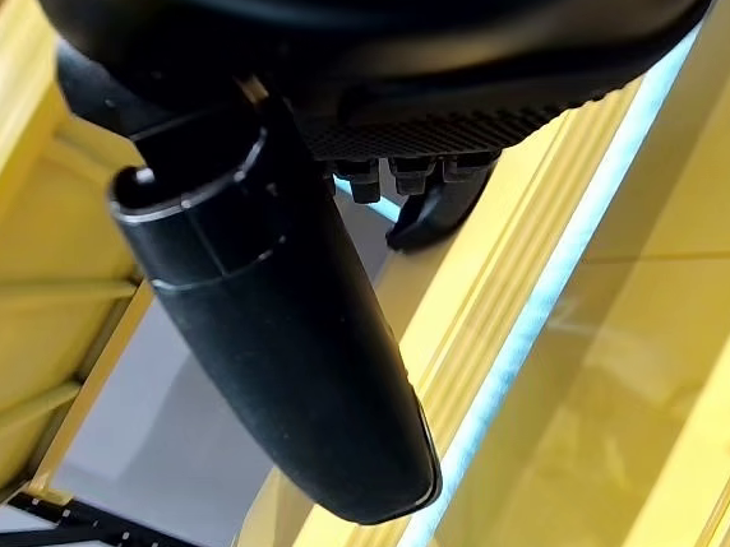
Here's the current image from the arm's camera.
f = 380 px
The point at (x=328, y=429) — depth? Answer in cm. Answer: 7.3 cm
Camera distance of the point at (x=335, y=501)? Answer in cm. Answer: 8.5 cm
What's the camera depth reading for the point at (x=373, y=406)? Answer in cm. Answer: 7.4 cm
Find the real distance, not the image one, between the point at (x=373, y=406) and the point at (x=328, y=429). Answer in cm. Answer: 1.0 cm
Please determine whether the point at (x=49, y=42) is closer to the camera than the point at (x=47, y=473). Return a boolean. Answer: True
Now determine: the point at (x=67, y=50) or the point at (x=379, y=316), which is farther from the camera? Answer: The point at (x=379, y=316)
